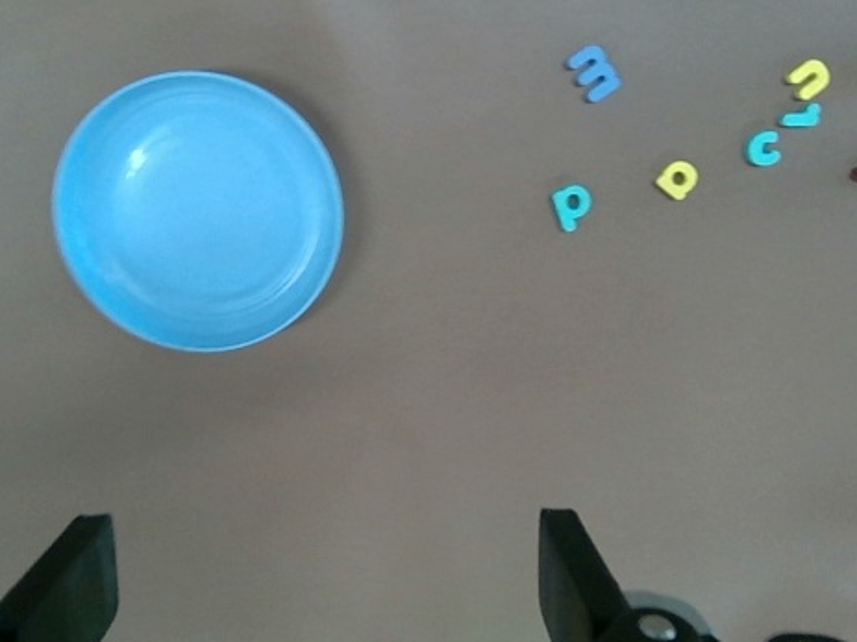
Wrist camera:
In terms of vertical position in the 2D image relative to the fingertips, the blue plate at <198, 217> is further up.
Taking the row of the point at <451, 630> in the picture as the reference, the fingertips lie above it.
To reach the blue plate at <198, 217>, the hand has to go left.
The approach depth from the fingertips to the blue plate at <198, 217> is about 35.6 centimetres.
